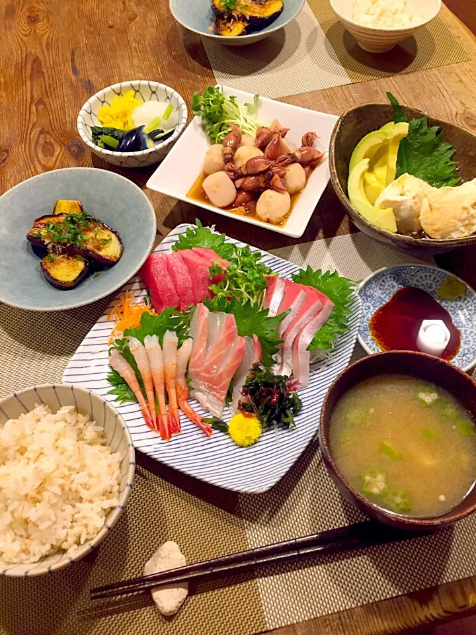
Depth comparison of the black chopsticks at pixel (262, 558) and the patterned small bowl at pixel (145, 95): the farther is the patterned small bowl.
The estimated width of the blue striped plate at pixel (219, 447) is 16.9 cm.
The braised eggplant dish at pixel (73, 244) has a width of 7.0 cm.
